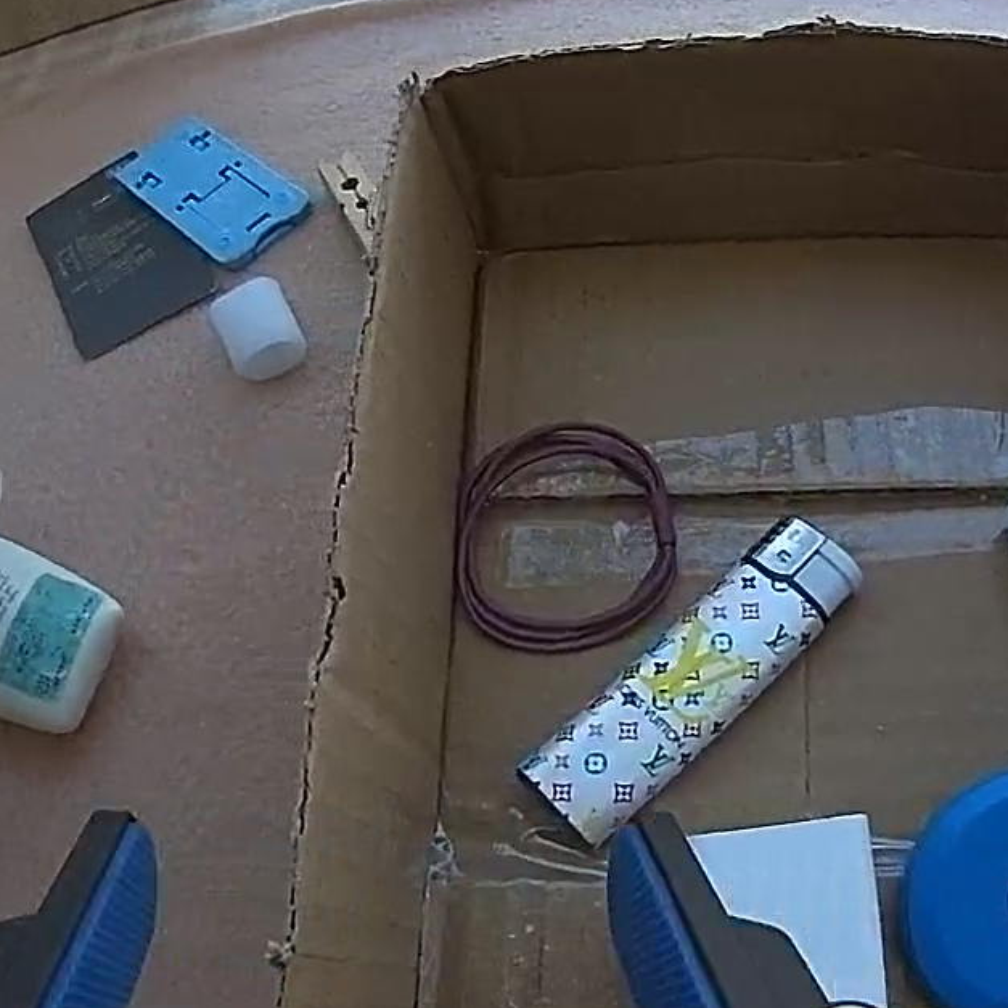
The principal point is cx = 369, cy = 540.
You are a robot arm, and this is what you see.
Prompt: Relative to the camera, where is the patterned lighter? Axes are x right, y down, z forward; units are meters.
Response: [0.082, 0.004, 0.192]

